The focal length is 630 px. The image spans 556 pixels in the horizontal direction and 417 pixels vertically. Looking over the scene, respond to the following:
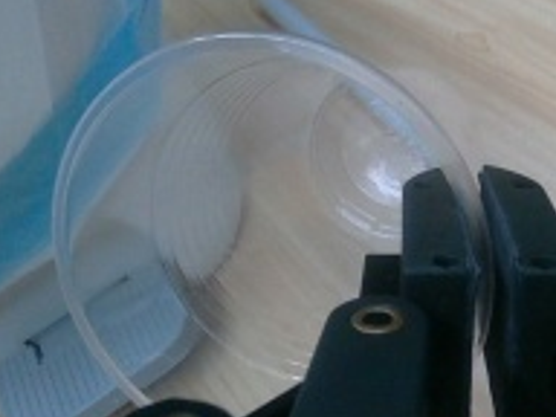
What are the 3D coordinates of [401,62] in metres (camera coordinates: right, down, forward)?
(0.063, -0.074, 0.313)

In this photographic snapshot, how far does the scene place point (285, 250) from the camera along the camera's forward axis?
0.612ft

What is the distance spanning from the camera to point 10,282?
20.3cm

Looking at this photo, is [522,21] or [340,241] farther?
[522,21]

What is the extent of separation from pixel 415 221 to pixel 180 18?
12.88 inches

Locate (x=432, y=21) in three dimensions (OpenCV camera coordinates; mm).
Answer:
(82, -99, 323)

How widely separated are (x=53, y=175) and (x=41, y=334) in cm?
8.4

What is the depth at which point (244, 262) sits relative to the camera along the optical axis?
0.189 meters

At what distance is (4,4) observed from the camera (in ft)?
0.485

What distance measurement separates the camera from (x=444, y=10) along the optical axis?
32.5cm

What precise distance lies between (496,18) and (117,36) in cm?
20.7

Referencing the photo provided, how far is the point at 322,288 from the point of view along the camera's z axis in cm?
18.4

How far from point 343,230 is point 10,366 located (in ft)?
0.449

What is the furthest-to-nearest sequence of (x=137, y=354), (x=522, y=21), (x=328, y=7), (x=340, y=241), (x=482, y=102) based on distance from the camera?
(x=328, y=7) → (x=522, y=21) → (x=482, y=102) → (x=137, y=354) → (x=340, y=241)

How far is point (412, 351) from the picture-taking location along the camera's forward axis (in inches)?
2.59

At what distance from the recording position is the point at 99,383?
0.226 meters

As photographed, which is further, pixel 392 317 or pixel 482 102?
pixel 482 102
